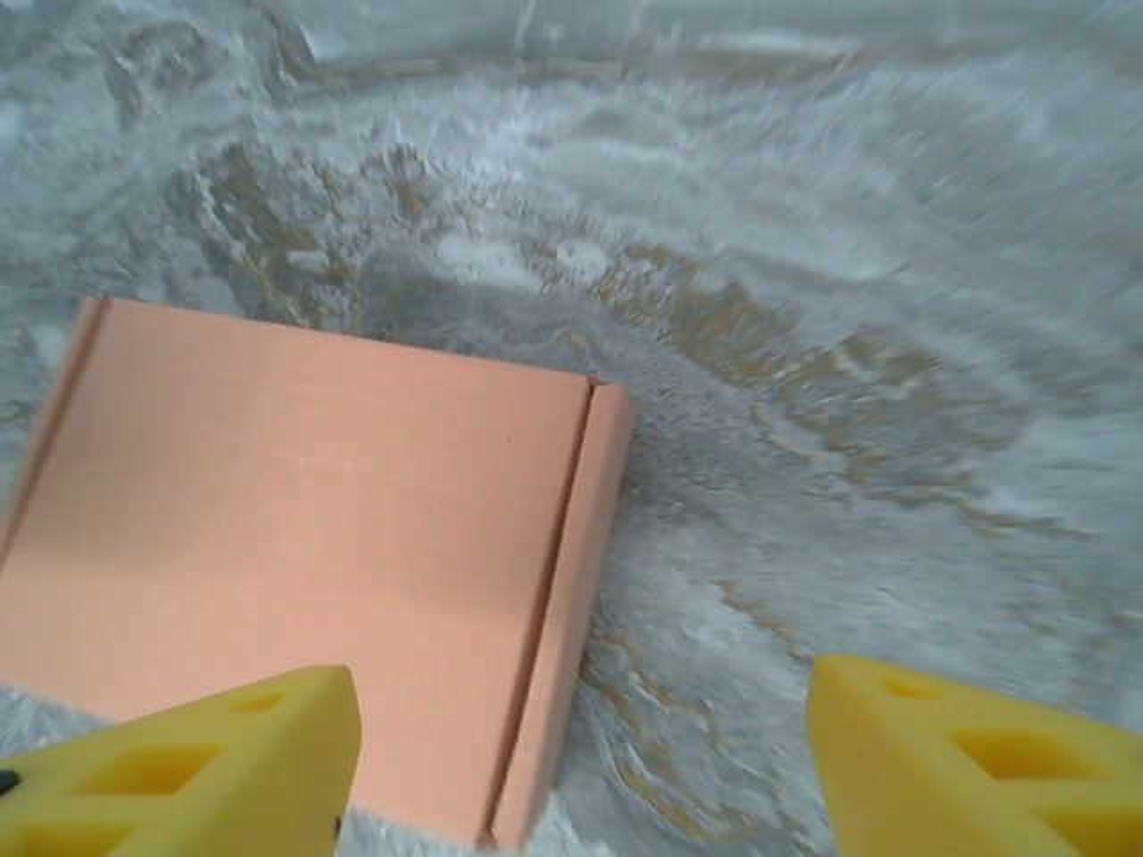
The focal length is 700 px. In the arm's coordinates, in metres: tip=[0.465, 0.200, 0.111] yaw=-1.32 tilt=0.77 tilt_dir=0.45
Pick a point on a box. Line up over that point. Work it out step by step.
Box: pixel (304, 554)
Where the gripper would land: (648, 671)
Gap right in the image ≈ -0.075 m
Gap up in the image ≈ 0.027 m
Image right, in the arm's axes = (cos(yaw), sin(yaw)) = (cos(-1.32), sin(-1.32)) = (0.248, -0.969)
Image up, in the arm's axes = (-sin(yaw), cos(yaw)) = (0.969, 0.248)
Move = gap right * image right + gap up * image up = -0.075 * (0.248, -0.969) + 0.027 * (0.969, 0.248) = (0.008, 0.079) m
New position = tip + move = (0.465, 0.200) + (0.008, 0.079) = (0.473, 0.279) m
Length of the move = sqrt(0.008^2 + 0.079^2) = 0.079 m
Lined up already (within 0.02 m)? 0.079 >= 0.02, so no
